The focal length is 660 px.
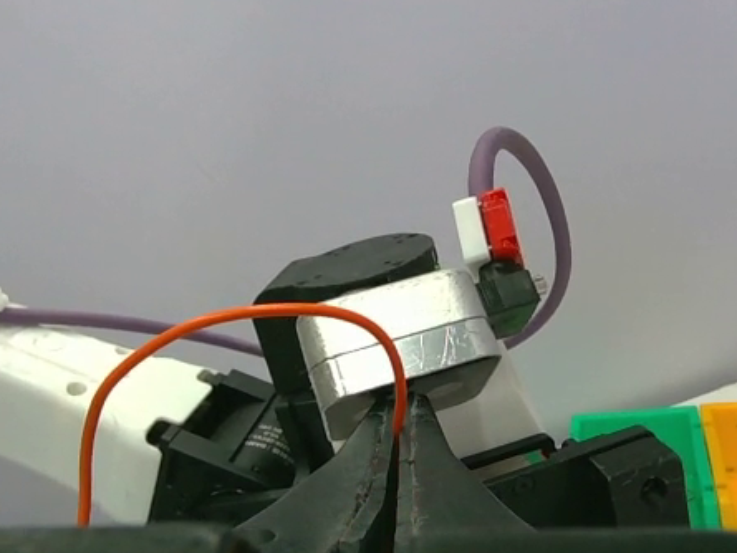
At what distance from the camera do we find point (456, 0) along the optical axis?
2.032 ft

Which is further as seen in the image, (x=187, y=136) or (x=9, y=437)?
(x=187, y=136)

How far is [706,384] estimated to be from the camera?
75.4 cm

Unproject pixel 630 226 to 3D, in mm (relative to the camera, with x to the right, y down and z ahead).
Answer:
(284, -55, 694)

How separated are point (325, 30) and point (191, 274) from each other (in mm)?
260

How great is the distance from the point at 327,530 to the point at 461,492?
21mm

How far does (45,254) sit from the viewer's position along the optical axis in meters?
0.635

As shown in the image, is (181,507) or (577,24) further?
(577,24)

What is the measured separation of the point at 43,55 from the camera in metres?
0.594

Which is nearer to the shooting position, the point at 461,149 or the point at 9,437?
the point at 9,437

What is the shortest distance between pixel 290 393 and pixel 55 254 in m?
0.469

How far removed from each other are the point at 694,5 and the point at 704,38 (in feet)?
0.112

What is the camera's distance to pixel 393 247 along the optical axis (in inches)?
9.37

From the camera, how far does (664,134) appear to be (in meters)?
0.673

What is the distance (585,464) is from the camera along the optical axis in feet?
0.549

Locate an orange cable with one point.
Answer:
(224, 317)

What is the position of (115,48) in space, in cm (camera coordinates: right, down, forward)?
(-21.7, -19.5, 59.8)

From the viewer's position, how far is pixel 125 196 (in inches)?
24.79
